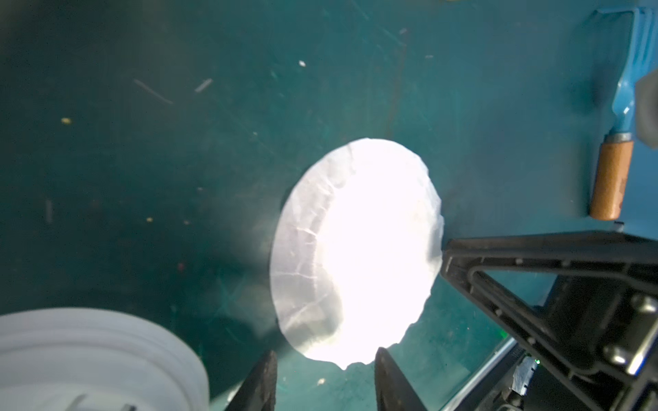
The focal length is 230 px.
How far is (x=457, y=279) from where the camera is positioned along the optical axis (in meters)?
0.134

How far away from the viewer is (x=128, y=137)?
72 mm

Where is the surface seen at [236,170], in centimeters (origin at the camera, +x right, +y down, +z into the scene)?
(-3.4, -1.8, 8.8)

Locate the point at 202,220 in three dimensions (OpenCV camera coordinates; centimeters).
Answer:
(-4.6, 0.0, 8.6)

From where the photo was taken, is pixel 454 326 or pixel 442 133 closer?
pixel 442 133

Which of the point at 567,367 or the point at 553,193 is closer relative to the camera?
the point at 567,367

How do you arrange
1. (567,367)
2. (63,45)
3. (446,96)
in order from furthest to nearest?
(446,96), (567,367), (63,45)

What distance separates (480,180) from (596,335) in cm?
9.9

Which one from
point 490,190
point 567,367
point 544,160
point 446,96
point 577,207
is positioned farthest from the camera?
point 577,207

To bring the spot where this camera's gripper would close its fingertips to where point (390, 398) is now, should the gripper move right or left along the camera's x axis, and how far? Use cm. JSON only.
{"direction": "right", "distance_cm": 2.0}

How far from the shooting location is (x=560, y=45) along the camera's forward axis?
0.185 m

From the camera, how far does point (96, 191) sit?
71 millimetres

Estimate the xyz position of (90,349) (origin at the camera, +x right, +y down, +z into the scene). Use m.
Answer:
(-0.078, 0.040, 0.076)

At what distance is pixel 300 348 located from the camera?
115mm

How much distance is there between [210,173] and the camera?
0.277 feet

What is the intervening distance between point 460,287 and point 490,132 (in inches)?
4.15

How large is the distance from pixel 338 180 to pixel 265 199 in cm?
3.6

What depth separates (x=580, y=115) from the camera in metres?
0.223

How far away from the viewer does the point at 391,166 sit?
123mm

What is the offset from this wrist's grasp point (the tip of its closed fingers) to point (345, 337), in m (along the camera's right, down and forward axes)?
(0.012, 0.009, 0.031)

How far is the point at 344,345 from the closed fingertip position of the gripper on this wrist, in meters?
0.036

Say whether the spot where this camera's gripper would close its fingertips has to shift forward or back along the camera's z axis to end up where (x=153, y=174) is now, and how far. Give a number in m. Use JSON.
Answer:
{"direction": "back", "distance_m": 0.019}

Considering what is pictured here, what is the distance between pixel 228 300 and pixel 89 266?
0.147 ft

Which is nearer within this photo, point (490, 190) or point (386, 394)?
point (386, 394)

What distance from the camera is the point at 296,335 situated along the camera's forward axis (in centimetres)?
11.3

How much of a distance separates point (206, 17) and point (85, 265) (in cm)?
8.5

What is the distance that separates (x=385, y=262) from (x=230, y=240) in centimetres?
8.3
